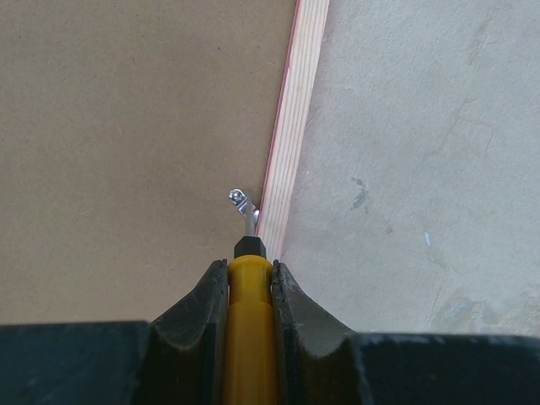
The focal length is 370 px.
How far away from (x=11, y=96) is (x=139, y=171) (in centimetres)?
6.7

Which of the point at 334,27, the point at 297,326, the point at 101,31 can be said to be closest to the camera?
the point at 297,326

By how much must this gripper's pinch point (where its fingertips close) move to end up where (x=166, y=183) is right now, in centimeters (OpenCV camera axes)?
(-4.6, -3.8, 3.9)

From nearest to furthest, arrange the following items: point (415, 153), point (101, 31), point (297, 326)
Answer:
1. point (297, 326)
2. point (101, 31)
3. point (415, 153)

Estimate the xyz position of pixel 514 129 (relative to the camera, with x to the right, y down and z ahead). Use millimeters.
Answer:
(147, -44, 225)

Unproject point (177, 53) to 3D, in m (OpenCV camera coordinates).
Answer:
(-0.045, -0.072, 0.176)

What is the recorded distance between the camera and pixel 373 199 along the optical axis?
0.219 meters

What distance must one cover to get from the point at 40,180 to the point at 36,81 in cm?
4.7

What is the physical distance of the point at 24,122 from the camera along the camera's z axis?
0.169 meters

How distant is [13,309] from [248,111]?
0.161m

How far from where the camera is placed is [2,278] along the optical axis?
181 millimetres

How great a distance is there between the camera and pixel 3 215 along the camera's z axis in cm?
17.5

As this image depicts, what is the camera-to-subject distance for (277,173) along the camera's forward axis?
195 millimetres

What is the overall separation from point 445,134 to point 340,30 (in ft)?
0.282

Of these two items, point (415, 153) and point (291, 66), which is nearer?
point (291, 66)

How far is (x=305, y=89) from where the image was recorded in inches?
7.45

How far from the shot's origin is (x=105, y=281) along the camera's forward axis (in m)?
0.191

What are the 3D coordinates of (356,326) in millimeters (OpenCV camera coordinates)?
(55, 79, 236)

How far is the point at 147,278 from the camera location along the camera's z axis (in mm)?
195

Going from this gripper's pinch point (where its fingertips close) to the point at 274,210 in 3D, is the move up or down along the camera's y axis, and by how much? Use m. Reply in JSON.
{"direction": "up", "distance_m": 0.024}

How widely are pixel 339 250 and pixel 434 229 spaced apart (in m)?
0.062

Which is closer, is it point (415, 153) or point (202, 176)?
point (202, 176)

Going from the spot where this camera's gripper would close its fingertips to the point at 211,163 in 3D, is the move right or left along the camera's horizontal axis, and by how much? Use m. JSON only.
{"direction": "left", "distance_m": 0.023}

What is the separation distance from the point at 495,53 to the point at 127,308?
9.90 inches

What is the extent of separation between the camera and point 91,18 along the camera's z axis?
16.6cm

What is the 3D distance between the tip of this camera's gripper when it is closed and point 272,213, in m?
0.056

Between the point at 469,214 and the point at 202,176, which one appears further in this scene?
the point at 469,214
